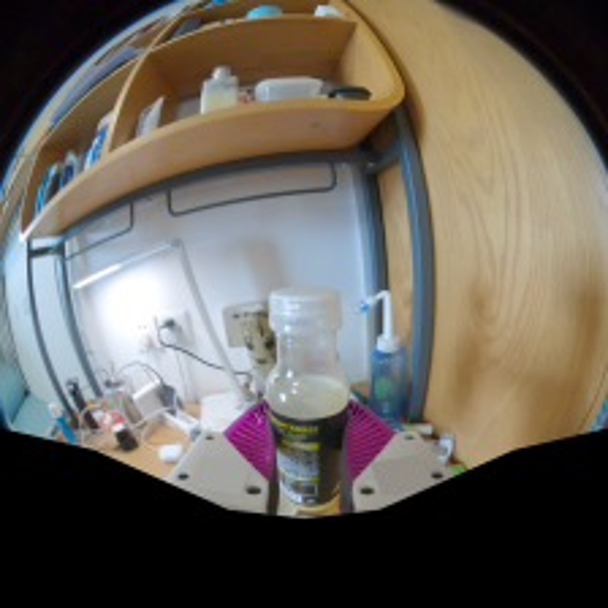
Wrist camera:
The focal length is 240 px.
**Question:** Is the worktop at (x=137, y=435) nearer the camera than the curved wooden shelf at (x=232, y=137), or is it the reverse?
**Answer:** The curved wooden shelf is closer to the camera.

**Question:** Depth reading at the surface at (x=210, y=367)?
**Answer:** Looks like 54.3 centimeters.

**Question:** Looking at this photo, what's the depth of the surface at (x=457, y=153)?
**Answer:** Approximately 20.1 centimeters.

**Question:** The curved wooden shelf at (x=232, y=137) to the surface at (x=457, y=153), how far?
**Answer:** Looks like 29.5 centimeters.

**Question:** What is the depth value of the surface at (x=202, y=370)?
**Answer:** About 54.2 centimeters.

